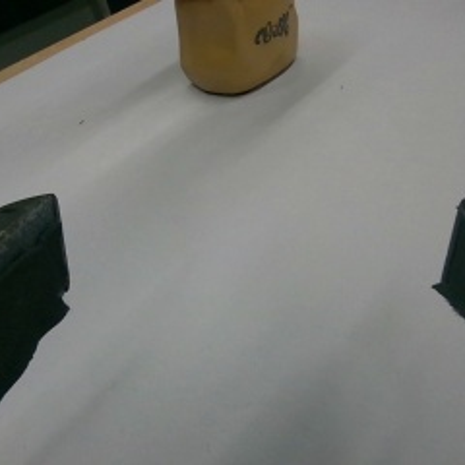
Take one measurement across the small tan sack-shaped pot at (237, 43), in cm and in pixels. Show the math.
True span ≈ 8.0 cm
Opposite edges: (179, 47), (297, 47)
Span in pixels = 297 − 179 = 118 px
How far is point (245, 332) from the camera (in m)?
0.152
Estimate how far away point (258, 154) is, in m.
0.229
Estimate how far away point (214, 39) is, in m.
0.256
